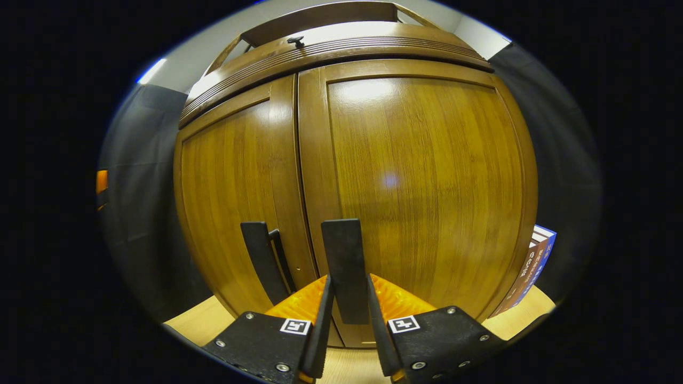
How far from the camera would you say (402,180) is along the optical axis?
15.1 centimetres

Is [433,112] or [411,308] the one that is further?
[433,112]

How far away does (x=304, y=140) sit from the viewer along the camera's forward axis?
0.158 metres

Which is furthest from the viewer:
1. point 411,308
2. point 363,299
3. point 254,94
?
point 254,94

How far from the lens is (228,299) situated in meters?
0.238

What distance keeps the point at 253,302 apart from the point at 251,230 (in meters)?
0.215

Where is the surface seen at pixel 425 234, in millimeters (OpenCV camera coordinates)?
(82, 45, 155)

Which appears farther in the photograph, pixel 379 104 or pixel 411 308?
pixel 379 104

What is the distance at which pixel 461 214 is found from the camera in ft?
0.475

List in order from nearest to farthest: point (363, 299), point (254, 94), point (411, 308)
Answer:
1. point (411, 308)
2. point (363, 299)
3. point (254, 94)

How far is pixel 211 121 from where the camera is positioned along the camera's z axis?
0.578 feet

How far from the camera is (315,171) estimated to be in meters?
0.161

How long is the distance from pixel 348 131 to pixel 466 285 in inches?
10.22

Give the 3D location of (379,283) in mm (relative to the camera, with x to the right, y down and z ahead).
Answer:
(29, 80, 119)

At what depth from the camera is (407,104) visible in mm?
137

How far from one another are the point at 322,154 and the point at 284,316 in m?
0.152

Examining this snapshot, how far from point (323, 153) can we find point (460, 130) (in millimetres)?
144

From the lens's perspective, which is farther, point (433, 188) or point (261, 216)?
point (261, 216)

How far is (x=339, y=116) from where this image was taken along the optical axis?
0.151 meters

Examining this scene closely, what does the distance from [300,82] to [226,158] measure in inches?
5.61

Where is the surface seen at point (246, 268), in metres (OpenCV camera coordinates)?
(-0.144, 0.121, 0.202)

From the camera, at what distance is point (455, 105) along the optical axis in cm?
12.7

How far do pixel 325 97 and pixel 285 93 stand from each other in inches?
2.10
